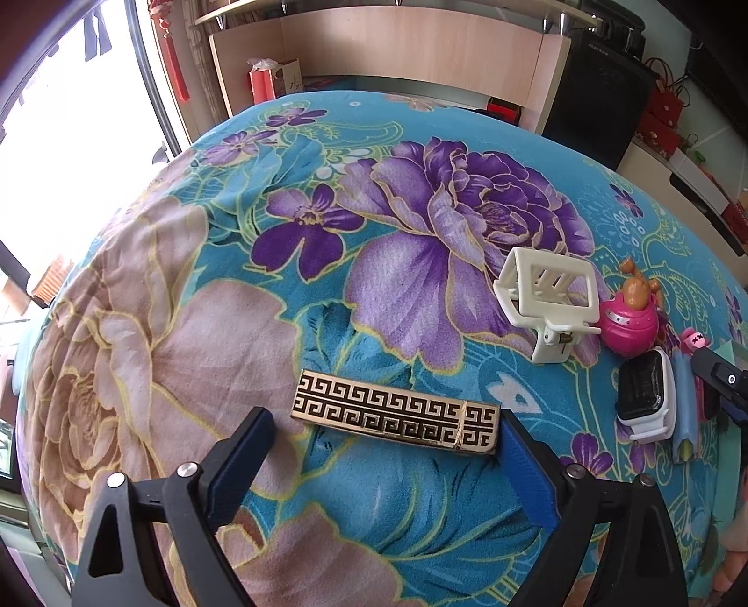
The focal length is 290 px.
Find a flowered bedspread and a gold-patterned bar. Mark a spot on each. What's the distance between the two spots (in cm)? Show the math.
Flowered bedspread: pixel (187, 327), depth ≈ 12.7 cm
Gold-patterned bar: pixel (398, 418), depth ≈ 10.5 cm
Offset in the image plane ≈ 11.4 cm
Depth offset = 12.7 - 10.5 = 2.2 cm
Straight-line distance = √(offset in the image plane² + depth offset²) = √(11.4² + 2.2²) = 11.6 cm
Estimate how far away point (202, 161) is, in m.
0.197
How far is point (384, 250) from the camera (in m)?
0.153
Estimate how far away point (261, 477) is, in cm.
9.9
